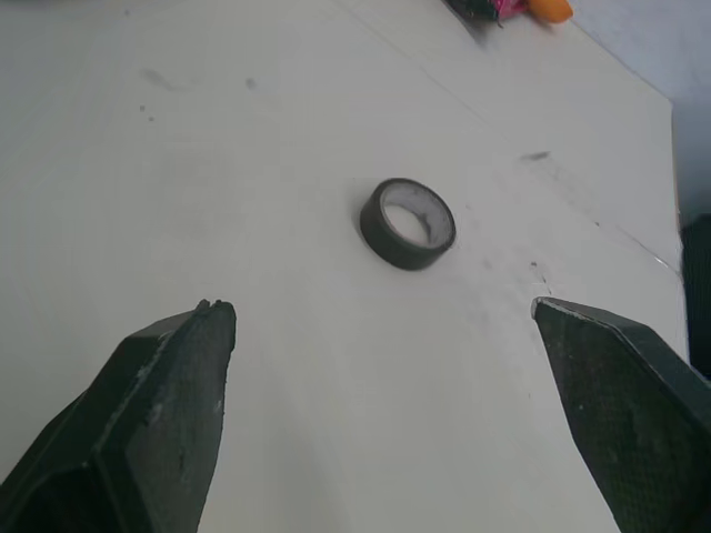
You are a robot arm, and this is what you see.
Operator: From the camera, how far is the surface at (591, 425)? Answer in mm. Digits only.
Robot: 78
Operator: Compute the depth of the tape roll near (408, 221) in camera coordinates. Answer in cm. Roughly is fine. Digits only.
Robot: 24
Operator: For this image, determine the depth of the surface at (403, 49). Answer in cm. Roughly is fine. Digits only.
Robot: 35
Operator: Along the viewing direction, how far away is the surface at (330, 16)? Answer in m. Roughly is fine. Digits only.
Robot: 0.32
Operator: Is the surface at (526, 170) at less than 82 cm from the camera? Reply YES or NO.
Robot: YES
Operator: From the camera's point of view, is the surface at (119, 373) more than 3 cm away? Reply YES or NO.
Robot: YES
